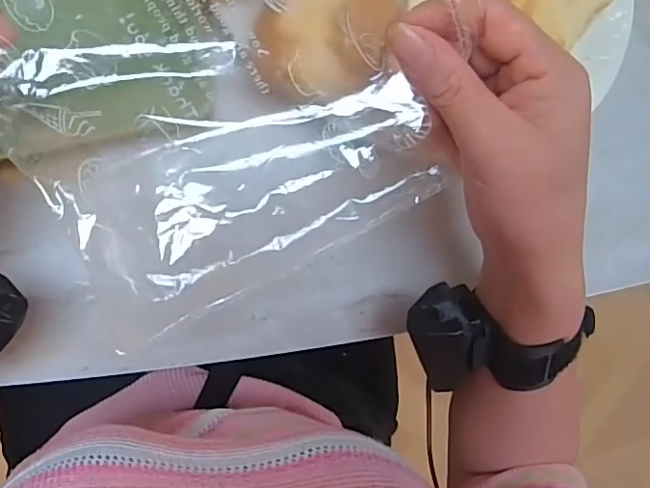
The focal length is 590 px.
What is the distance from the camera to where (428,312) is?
296mm

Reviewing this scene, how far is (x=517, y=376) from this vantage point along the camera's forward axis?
301 millimetres

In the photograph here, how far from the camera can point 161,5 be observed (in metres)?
0.20

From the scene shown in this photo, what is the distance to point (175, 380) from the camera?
1.394 feet

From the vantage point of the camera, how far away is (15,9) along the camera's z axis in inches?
7.28

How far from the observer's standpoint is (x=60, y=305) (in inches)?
12.94

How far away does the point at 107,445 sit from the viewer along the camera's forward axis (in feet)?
0.79

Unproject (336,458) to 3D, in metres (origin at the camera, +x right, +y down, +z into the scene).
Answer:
(0.009, 0.094, 0.253)

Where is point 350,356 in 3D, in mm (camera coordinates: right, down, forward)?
(26, 104, 556)

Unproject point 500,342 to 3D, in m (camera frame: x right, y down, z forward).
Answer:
(0.096, 0.050, 0.302)

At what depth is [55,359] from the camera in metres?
0.33

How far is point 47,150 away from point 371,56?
134 millimetres

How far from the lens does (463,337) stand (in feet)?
0.97

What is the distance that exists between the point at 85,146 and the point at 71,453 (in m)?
0.13
